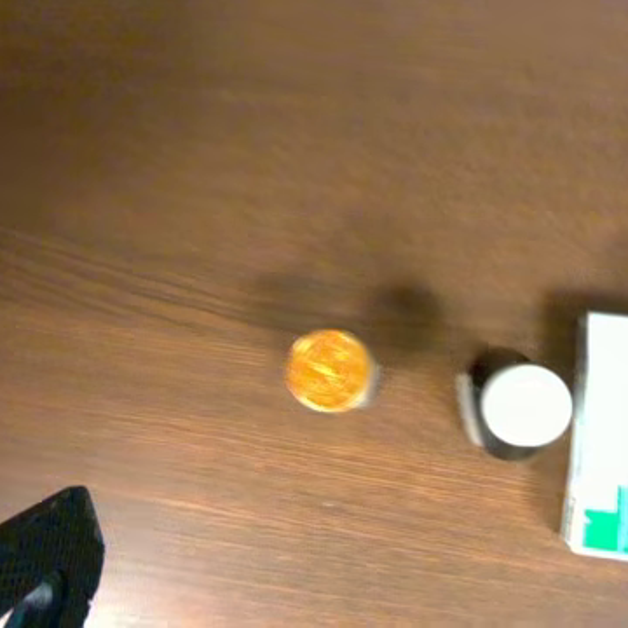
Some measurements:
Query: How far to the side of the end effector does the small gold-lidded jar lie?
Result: Left by 2.2 cm.
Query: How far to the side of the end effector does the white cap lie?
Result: Right by 5.5 cm.
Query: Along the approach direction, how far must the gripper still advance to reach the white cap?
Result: ~10.5 cm.
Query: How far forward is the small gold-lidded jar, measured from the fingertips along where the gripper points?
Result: ~16.8 cm.
